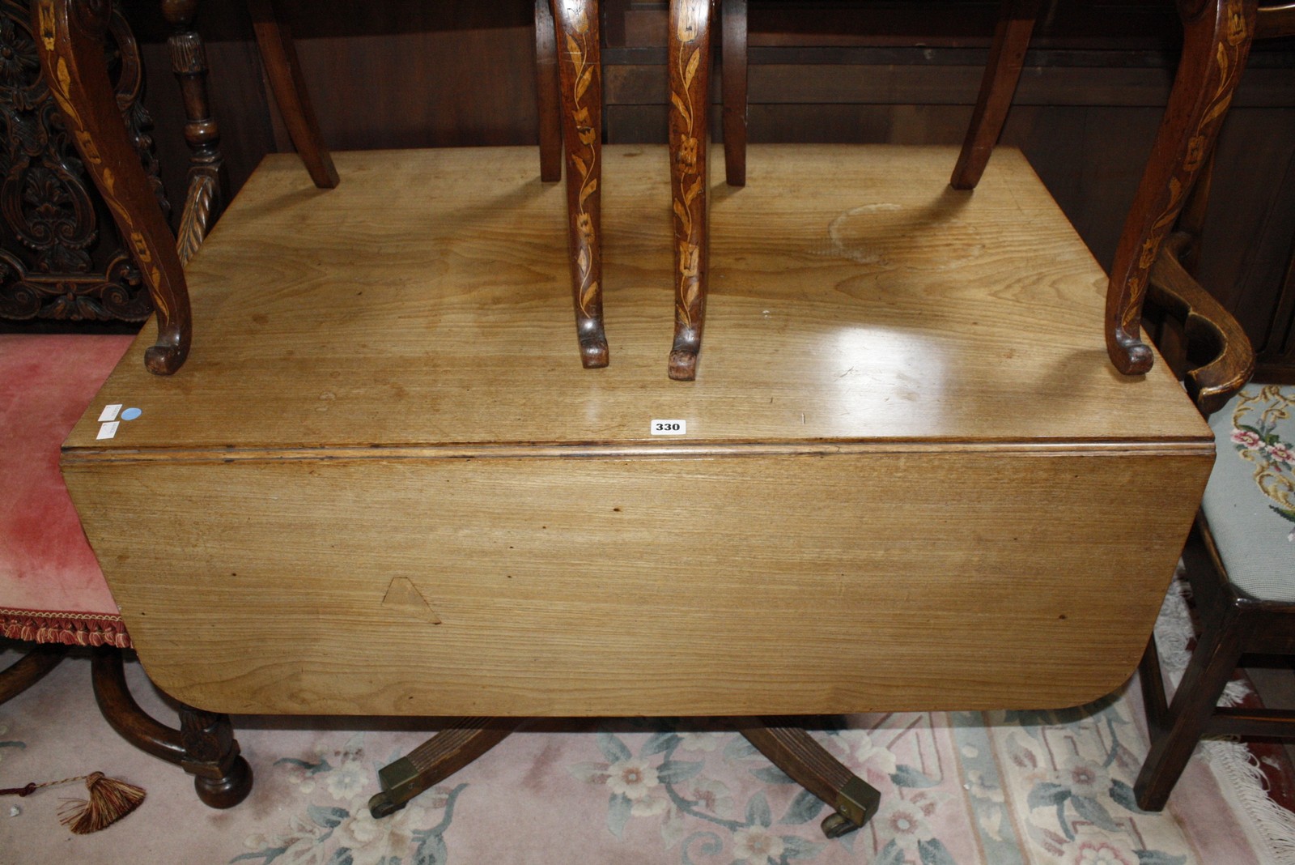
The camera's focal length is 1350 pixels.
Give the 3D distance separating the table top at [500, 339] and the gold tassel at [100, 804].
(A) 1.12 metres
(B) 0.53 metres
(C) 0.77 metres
(C) 0.77 metres
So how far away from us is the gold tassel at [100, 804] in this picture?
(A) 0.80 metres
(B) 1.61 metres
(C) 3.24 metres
(B) 1.61 metres
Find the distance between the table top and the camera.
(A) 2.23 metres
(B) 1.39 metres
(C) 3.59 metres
(B) 1.39 metres
